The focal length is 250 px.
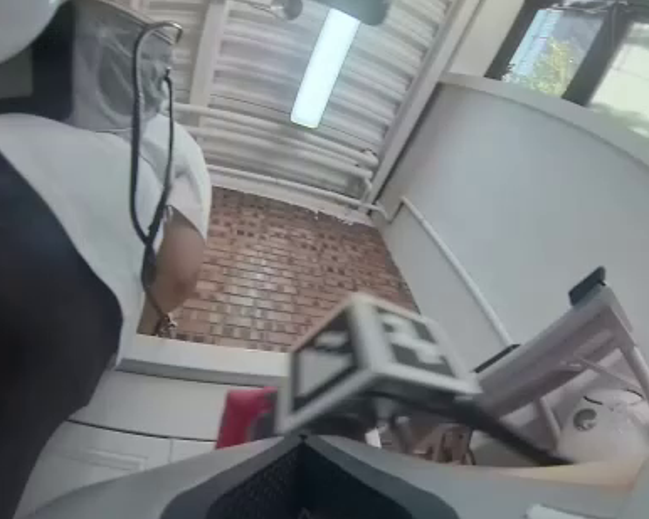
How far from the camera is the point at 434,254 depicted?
4.983 feet

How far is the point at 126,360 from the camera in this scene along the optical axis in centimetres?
29.4

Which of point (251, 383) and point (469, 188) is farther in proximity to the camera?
point (469, 188)

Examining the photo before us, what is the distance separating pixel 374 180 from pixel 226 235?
1381 mm

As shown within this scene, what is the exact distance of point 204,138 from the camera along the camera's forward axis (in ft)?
6.303

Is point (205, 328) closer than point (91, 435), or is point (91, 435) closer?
point (91, 435)

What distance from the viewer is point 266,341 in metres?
0.999

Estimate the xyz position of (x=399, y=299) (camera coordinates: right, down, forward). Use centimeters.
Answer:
(49.2, 25.3, 162.2)

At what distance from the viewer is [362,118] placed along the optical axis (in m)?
2.245

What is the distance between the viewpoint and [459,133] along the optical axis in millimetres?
1532

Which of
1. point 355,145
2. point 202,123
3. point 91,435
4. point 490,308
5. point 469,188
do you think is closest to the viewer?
point 91,435

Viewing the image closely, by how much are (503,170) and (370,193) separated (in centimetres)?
117.6

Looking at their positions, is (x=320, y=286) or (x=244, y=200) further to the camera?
(x=244, y=200)

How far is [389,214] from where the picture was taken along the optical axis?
82.25 inches

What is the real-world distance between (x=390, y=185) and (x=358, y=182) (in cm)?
40.1

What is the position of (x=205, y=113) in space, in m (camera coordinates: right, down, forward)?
(-0.880, -1.170, 1.791)

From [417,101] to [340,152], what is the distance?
76.5 centimetres

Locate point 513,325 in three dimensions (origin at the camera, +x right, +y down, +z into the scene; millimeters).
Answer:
(863, 259, 990)

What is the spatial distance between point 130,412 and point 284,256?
1277mm

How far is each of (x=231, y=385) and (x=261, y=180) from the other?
1.975 metres

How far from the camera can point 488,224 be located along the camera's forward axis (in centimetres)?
123.4

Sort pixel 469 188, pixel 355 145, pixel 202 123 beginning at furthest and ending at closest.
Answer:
1. pixel 355 145
2. pixel 202 123
3. pixel 469 188

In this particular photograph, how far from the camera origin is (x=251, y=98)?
77.31 inches
